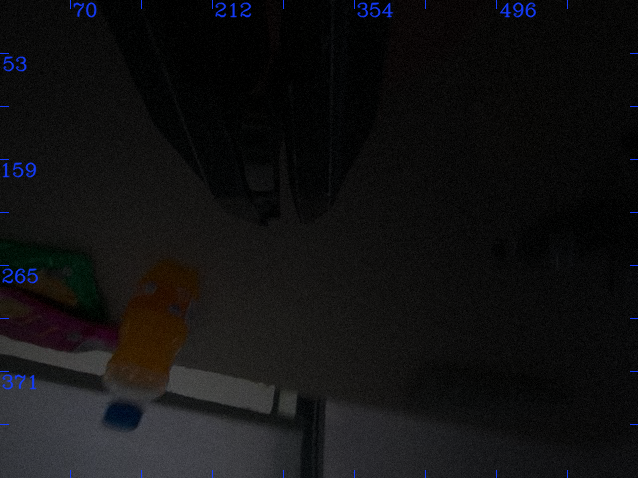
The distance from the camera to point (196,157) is 69 mm.
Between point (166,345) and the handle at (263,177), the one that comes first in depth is the handle at (263,177).
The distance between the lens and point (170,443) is 674 mm.
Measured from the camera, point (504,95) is 268 mm away.
